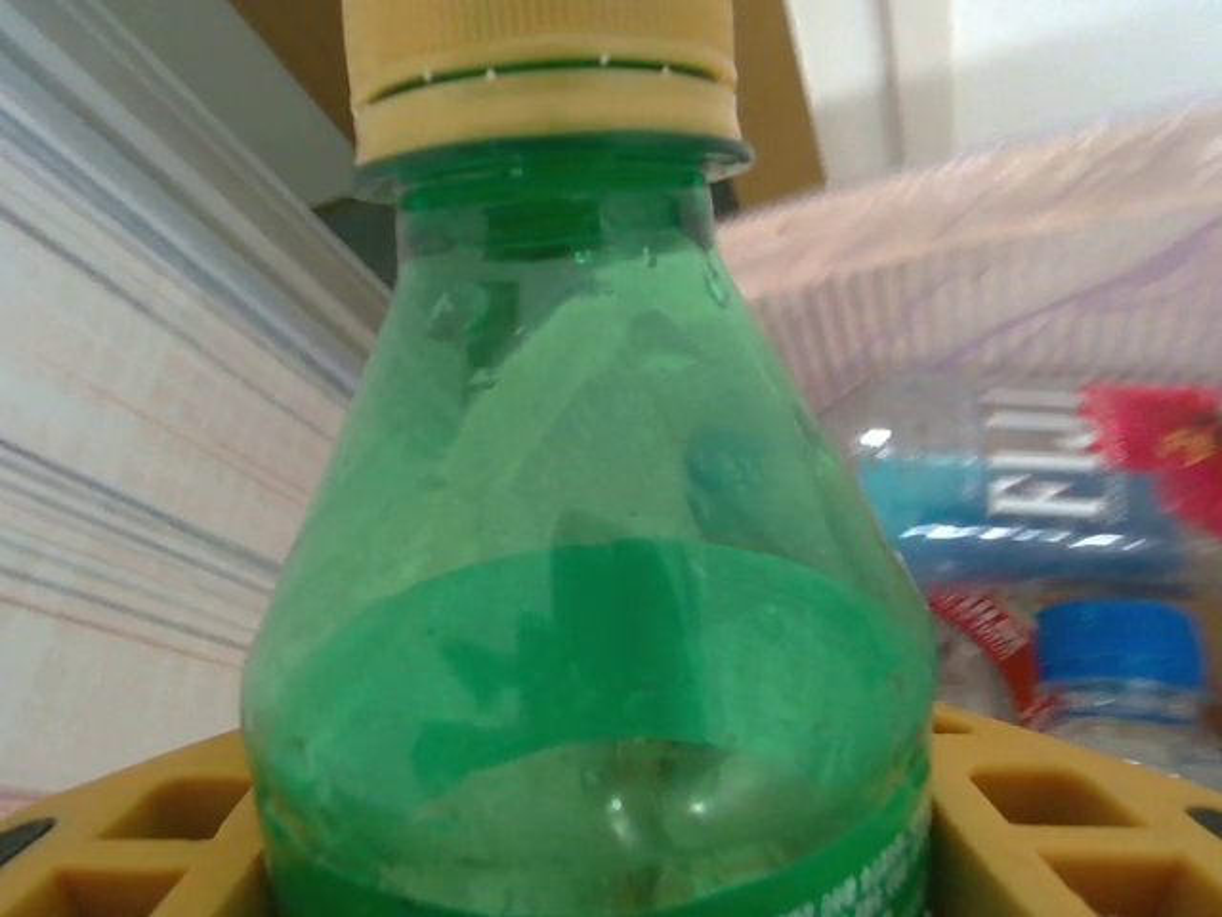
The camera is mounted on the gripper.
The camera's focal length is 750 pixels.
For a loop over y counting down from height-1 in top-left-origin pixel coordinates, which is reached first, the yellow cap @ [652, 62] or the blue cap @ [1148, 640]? The blue cap.
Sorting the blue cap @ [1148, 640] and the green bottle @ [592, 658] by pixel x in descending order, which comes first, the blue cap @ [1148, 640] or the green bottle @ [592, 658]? The blue cap.
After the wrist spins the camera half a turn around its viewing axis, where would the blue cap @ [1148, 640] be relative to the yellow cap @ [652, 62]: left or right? Left.
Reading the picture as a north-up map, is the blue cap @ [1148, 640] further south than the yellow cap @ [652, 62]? Yes.
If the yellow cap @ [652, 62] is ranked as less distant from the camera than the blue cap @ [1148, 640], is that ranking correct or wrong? Correct.
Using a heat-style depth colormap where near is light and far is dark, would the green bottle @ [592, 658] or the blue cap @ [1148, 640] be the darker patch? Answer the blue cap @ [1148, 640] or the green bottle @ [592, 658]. The blue cap.
